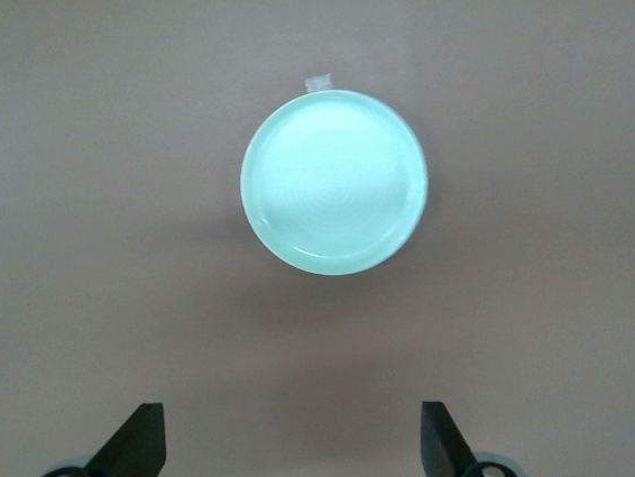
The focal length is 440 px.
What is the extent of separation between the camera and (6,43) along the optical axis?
16.02 inches

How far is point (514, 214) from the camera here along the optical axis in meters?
0.456

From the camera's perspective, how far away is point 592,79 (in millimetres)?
425

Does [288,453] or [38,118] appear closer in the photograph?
[38,118]

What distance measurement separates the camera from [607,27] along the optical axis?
0.414 m

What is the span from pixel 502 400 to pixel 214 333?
34.5 cm

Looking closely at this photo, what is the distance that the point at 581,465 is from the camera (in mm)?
532

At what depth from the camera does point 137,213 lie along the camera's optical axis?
17.62 inches

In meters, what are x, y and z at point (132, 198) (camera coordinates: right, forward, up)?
(-0.188, 0.444, 0.041)

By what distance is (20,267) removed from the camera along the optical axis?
45.8 cm

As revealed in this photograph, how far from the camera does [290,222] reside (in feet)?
1.490

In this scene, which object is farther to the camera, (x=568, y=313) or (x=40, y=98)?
(x=568, y=313)

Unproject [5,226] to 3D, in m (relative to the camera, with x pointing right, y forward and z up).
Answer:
(-0.323, 0.447, 0.013)

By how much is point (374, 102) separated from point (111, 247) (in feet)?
1.005

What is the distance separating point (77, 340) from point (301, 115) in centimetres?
34.7

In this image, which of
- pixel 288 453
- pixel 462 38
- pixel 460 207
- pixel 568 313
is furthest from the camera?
pixel 288 453

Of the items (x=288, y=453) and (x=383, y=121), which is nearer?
(x=383, y=121)

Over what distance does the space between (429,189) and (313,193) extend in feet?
0.391

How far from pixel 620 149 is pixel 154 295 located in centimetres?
51.1

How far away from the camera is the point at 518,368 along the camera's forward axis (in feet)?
1.637

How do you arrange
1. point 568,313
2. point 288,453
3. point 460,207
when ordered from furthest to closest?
point 288,453
point 568,313
point 460,207

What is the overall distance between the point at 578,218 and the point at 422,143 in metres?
0.188

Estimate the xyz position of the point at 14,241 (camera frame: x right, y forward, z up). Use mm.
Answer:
(-317, 451, -4)
